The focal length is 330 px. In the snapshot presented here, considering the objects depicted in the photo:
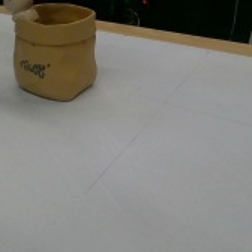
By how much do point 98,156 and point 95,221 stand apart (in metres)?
0.059

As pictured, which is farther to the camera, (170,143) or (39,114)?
(39,114)

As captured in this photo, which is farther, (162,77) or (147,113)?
(162,77)

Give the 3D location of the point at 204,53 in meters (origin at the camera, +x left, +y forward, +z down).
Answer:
(-0.096, 0.418, -0.091)

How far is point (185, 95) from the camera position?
0.329 metres

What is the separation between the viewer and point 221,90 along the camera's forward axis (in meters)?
0.338

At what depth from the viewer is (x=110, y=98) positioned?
32.0cm

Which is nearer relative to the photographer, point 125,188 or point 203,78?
point 125,188

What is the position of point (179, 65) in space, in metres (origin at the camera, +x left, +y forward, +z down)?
(-0.060, 0.387, -0.071)

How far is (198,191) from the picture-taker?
0.225 metres

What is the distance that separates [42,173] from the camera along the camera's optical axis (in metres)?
0.230

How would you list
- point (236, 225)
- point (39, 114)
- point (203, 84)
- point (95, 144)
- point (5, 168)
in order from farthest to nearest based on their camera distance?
1. point (203, 84)
2. point (39, 114)
3. point (95, 144)
4. point (5, 168)
5. point (236, 225)

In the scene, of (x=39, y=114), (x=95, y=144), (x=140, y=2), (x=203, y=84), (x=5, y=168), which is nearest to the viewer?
(x=5, y=168)

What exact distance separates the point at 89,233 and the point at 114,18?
1.816 m

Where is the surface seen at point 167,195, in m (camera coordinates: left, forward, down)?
(-0.026, 0.220, 0.045)

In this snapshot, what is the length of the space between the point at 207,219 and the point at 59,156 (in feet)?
0.364

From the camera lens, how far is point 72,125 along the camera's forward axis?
0.921 ft

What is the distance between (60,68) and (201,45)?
257 millimetres

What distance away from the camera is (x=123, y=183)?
227 millimetres

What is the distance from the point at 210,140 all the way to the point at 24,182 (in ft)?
0.484

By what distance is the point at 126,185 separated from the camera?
225 mm

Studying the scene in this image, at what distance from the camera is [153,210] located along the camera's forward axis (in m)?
0.209

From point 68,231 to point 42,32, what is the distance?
0.169 m
